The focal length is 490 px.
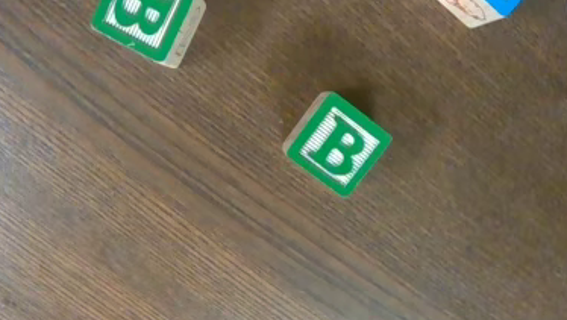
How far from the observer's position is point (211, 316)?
0.228 meters

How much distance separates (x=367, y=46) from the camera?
21.6 centimetres

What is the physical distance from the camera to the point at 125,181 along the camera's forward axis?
21.9 cm

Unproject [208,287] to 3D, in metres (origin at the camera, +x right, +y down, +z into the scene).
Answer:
(-0.035, 0.060, 0.226)

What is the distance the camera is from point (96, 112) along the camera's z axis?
0.706 ft

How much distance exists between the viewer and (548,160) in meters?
0.225

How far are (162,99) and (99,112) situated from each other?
0.094 ft

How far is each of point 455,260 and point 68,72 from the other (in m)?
0.193

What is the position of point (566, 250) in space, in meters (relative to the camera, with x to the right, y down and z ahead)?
(0.133, 0.043, 0.230)

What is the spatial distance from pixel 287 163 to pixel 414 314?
0.095 metres

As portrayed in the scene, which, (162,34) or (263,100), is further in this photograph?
(263,100)

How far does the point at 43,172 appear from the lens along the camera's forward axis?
21.7 centimetres

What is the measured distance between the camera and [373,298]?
0.230 metres

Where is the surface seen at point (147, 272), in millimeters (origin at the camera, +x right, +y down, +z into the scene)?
(-63, 52, 224)

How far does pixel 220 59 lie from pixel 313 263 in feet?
0.328

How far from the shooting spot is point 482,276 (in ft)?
0.755

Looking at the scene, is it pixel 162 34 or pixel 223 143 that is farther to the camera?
pixel 223 143

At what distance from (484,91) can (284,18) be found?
0.093m

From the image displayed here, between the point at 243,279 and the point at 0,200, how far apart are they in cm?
11.6

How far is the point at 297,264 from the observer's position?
226 mm

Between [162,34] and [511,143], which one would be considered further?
[511,143]
